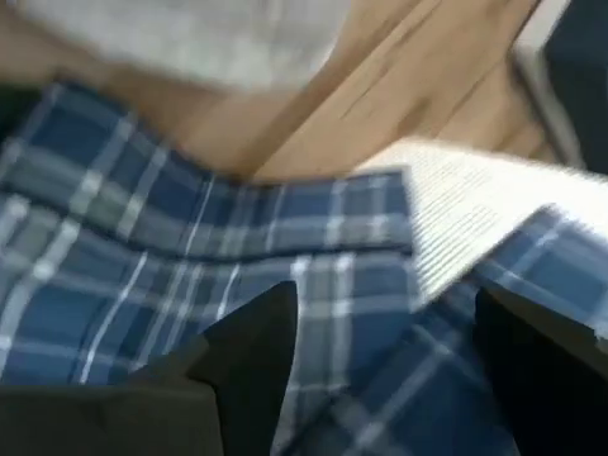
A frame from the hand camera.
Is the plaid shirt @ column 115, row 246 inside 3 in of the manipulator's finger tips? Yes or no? no
